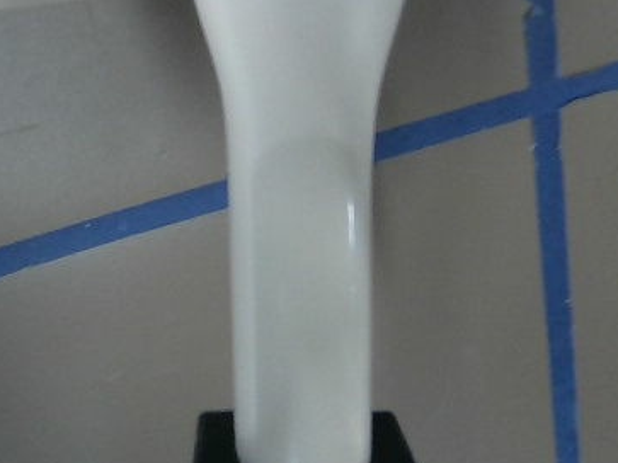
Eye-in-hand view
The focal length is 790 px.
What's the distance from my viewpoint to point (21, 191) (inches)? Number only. 9.2
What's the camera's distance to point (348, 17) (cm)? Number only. 10.7
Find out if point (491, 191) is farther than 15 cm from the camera Yes.
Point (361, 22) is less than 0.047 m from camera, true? No.
